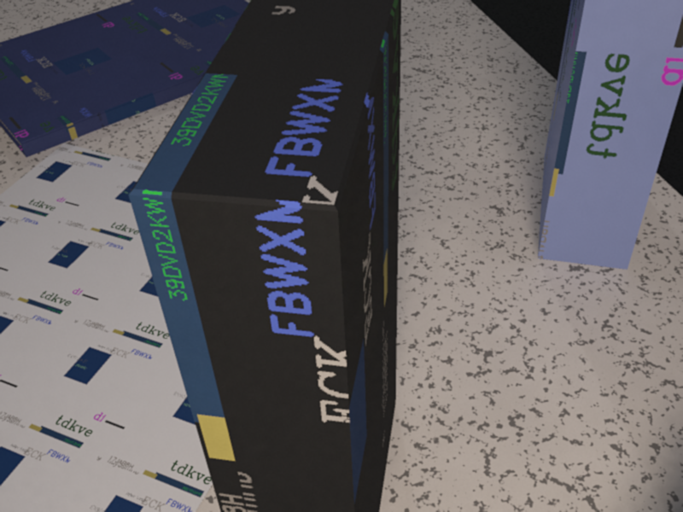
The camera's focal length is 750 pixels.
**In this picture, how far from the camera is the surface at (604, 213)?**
34.4 cm.

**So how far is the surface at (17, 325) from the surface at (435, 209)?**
21.8 cm.

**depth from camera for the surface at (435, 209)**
40.4 cm.

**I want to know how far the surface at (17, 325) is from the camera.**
35.1 cm.

